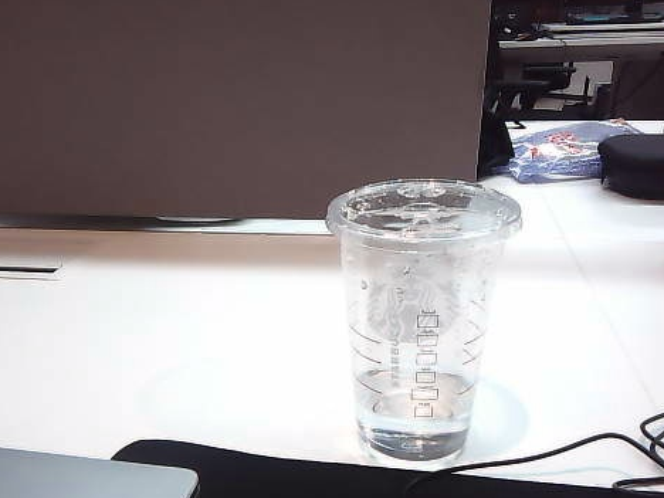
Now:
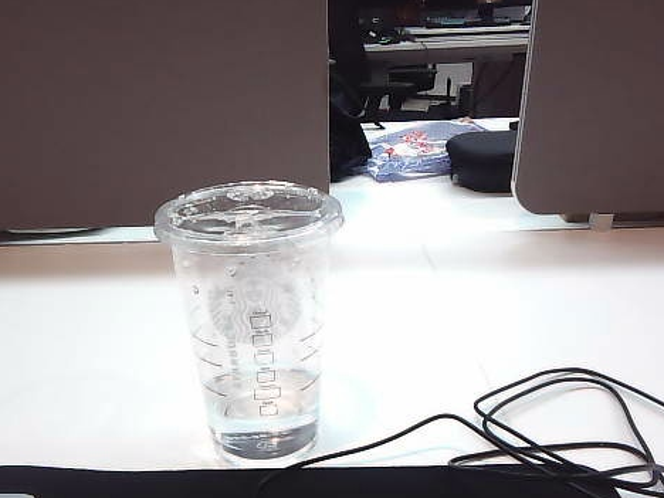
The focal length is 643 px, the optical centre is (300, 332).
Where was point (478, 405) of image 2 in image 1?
[646, 426]
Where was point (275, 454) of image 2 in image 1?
[422, 457]
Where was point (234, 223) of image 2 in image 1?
[411, 220]
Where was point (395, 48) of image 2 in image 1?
[532, 45]
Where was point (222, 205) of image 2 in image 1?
[393, 201]
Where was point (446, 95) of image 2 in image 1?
[583, 95]
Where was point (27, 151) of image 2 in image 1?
[182, 142]
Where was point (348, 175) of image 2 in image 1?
[488, 174]
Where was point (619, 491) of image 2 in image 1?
out of view
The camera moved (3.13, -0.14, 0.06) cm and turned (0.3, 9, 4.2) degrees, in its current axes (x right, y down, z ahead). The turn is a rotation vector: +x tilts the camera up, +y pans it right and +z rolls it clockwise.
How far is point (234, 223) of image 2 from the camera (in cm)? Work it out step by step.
Match in image 1: (411, 220)
Lens distortion: small
Without the rotation = (411, 220) rotated by (-0.3, -9, -4.2) degrees = (301, 221)
Disparity in x = 301 - 234 = 67 px
Pixels from centre = 301 - 300 = 1 px
Depth = (focal length * move right - pixels from centre * move ahead) / disparity = (643 * 3.13 - 1 * 0.06) / 67 = (2012.59 - 0.06) / 67 = 2012.53 / 67 = 30.0 cm
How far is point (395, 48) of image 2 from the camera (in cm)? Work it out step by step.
Match in image 1: (532, 45)
Lens distortion: small
Without the rotation = (532, 45) rotated by (-0.3, -9, -4.2) degrees = (403, 48)
Disparity in x = 403 - 395 = 8 px, too small to triangulate
Depth by eye ≈ 330.5 cm
